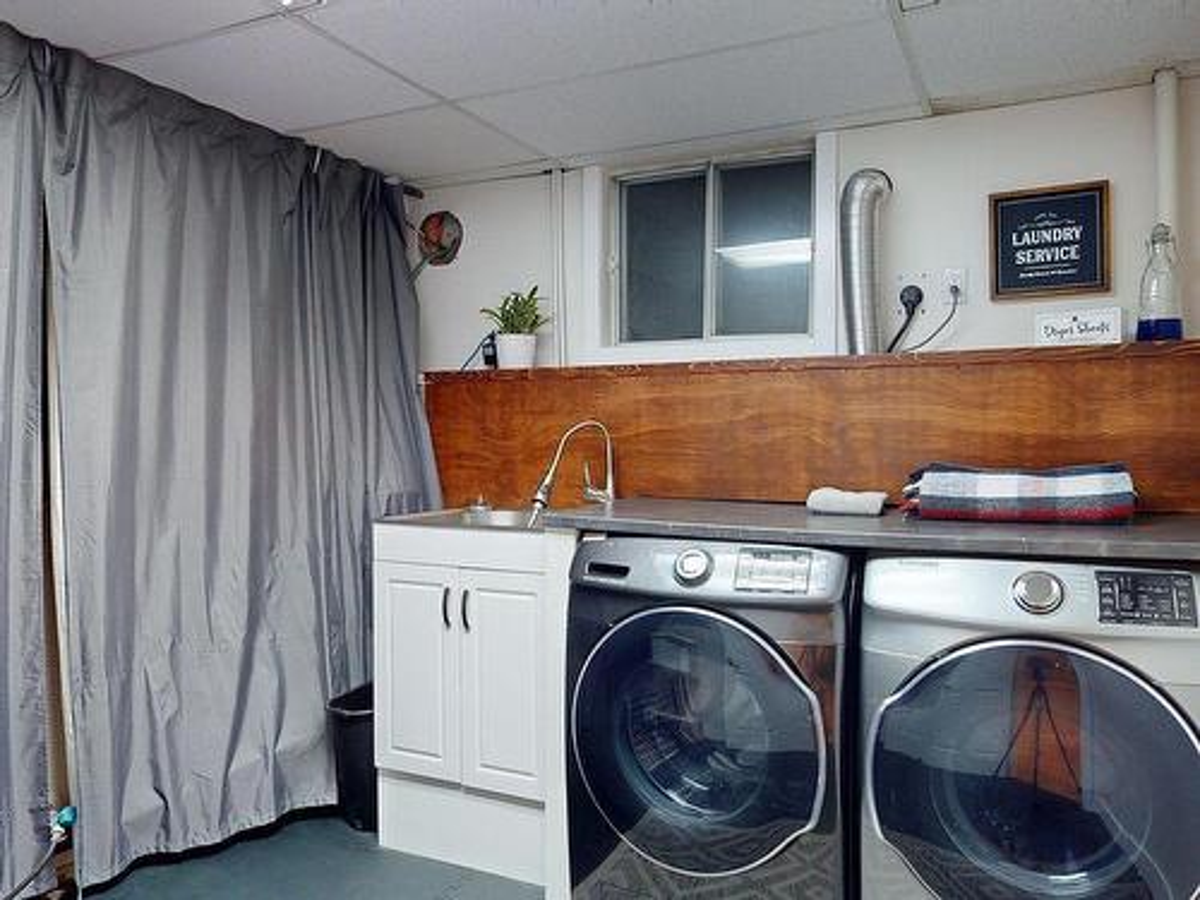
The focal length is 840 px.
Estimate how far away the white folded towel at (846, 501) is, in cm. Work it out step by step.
Edges: (806, 499), (886, 505)
Physical span: about 21.2 cm
Span in the image = sqrt((886 - 806)^2 + (505 - 499)^2) = 80 px
Distance = focal length * physical span / span in the image = 840 * 21.2 / 80 = 222.6 cm
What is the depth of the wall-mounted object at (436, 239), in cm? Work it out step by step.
Edges: (439, 210), (439, 267)
Physical span: about 22.4 cm
Span in the image = 267 - 210 = 57 px
Distance = focal length * physical span / span in the image = 840 * 22.4 / 57 = 330.1 cm
